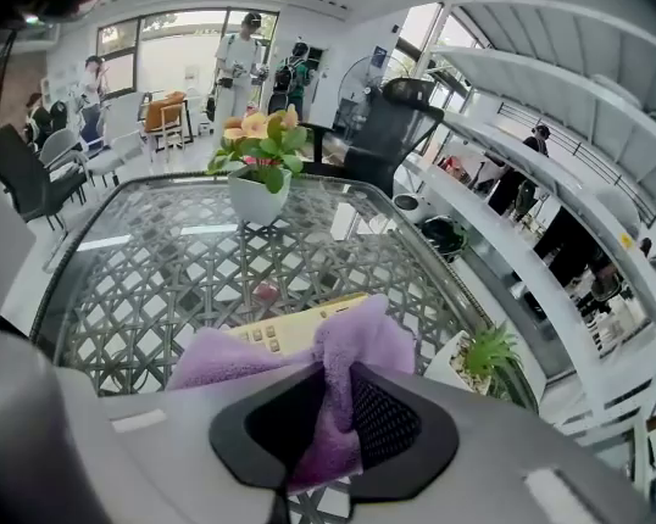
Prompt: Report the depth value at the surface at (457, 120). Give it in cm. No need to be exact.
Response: Roughly 69 centimetres

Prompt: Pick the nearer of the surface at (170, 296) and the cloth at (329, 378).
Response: The cloth at (329, 378)

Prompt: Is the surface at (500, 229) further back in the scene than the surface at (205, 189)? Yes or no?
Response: Yes

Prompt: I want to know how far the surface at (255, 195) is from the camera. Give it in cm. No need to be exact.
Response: Roughly 22 centimetres

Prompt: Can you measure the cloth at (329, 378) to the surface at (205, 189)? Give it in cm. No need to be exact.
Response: Roughly 38 centimetres

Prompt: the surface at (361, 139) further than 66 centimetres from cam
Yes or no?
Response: Yes

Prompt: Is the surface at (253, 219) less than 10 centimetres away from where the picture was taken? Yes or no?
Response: No

